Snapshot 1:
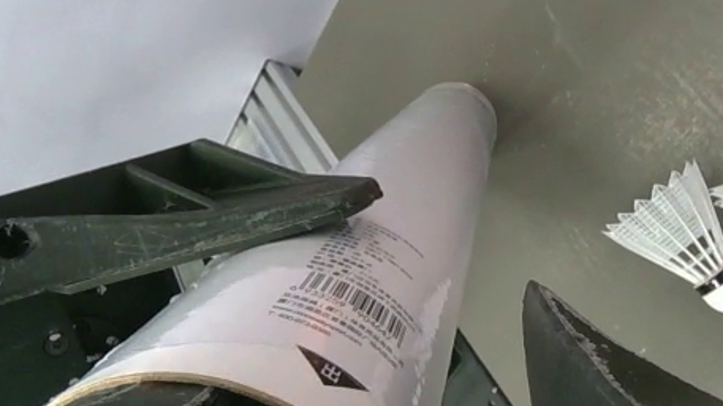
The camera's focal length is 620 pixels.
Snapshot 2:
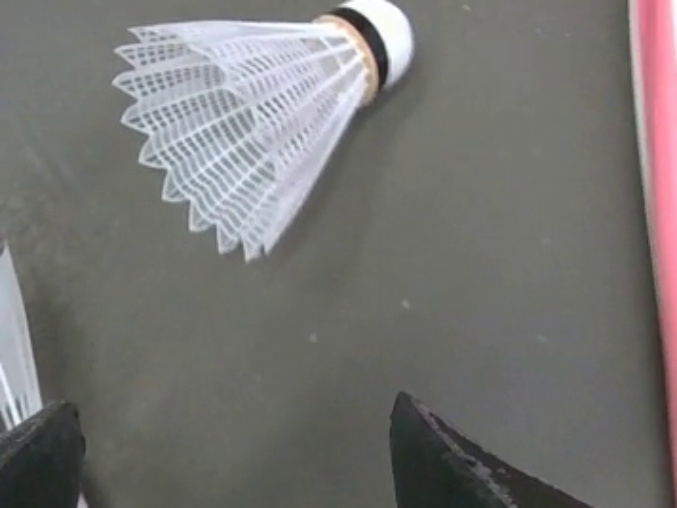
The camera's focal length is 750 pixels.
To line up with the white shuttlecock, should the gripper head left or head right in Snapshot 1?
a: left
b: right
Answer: b
